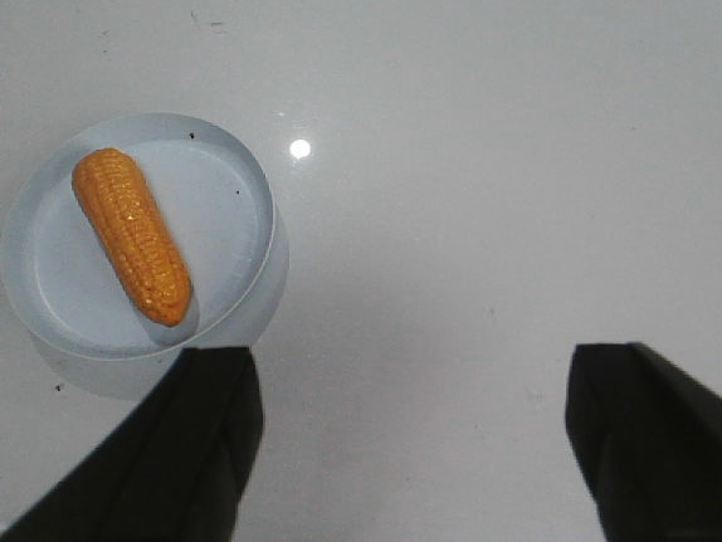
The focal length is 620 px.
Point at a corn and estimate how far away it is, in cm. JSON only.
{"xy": [110, 189], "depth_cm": 41.0}
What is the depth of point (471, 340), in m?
0.414
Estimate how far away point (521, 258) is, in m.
0.436
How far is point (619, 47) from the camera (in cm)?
50.9
